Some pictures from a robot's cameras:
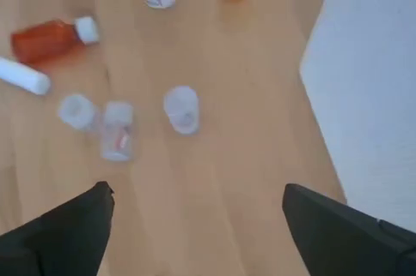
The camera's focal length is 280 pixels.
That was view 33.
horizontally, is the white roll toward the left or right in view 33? left
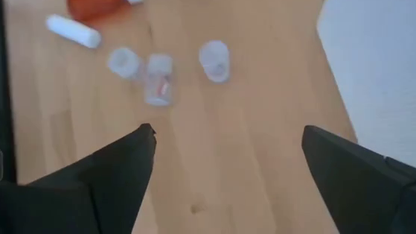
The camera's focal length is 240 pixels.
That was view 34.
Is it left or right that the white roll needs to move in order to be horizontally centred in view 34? right
